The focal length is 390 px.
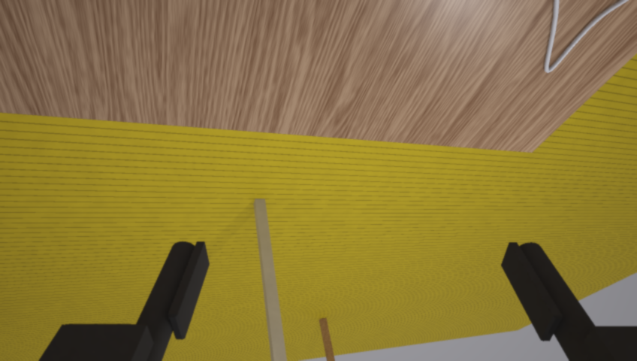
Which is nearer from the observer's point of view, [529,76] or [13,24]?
[13,24]

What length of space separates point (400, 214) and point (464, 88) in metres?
1.71

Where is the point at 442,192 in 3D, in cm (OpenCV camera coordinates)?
(63.2, 6.0, 198.1)

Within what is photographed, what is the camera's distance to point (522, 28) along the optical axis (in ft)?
1.24

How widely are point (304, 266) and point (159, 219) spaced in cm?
98.9

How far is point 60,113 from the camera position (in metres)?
0.35

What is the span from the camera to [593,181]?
221.9 centimetres

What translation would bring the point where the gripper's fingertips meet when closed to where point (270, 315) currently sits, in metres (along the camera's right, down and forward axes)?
(-0.186, 0.468, 1.293)

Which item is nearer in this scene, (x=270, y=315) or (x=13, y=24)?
(x=13, y=24)

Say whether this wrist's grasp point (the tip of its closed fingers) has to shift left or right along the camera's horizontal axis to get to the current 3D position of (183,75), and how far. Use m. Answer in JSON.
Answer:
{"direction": "left", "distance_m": 0.131}

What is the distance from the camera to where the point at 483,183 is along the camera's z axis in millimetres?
1995

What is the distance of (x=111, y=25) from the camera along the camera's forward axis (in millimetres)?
298

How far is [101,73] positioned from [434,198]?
6.139ft

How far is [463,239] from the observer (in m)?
2.52

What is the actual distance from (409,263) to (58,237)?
205.1 centimetres

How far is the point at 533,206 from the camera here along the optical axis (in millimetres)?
2330

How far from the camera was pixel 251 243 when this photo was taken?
2.02 metres

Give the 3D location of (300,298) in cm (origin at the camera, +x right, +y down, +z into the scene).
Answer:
(-12.9, 86.3, 282.4)

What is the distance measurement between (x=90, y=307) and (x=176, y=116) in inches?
93.55

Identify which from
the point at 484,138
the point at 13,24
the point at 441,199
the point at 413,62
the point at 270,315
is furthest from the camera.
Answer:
the point at 441,199

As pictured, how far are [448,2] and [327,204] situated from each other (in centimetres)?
155.4

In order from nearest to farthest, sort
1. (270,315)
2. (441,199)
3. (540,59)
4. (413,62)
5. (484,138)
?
(413,62)
(540,59)
(484,138)
(270,315)
(441,199)

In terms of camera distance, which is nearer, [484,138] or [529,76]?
[529,76]

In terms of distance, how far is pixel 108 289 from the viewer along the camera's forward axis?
213.1 centimetres

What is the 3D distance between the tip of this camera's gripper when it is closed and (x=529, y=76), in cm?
41.4

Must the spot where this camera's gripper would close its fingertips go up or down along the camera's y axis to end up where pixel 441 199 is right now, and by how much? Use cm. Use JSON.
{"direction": "down", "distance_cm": 8.0}

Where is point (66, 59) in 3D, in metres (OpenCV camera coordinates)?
(-0.203, -0.098, 0.312)
